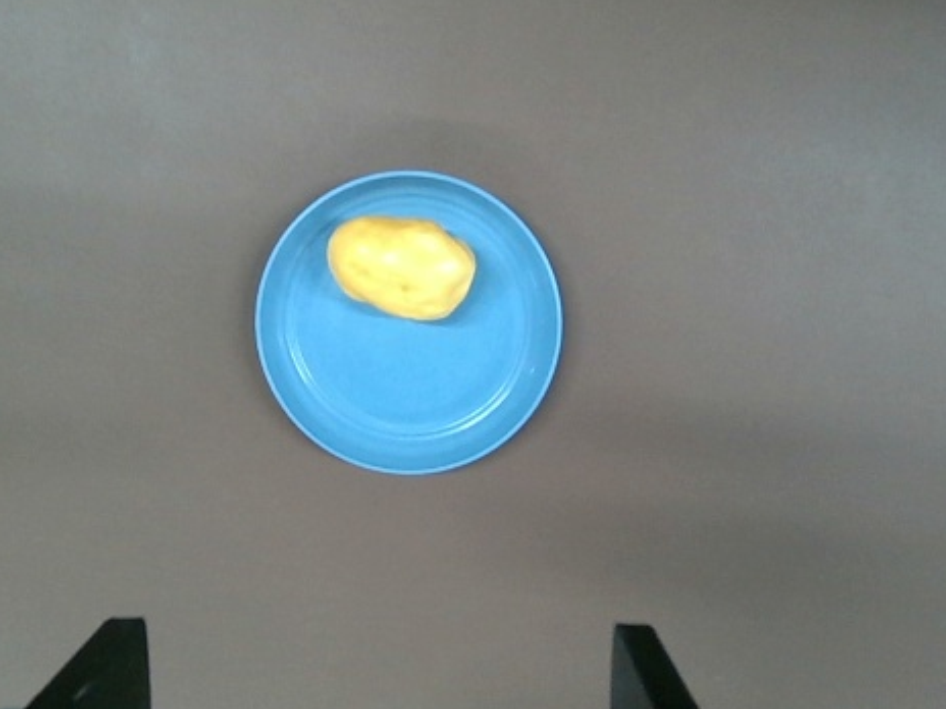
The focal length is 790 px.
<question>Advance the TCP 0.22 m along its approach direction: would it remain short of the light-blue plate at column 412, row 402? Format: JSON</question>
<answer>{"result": true}</answer>
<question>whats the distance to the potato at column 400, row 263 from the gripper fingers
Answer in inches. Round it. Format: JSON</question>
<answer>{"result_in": 13}</answer>
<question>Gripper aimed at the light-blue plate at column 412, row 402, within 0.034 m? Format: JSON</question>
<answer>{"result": true}</answer>
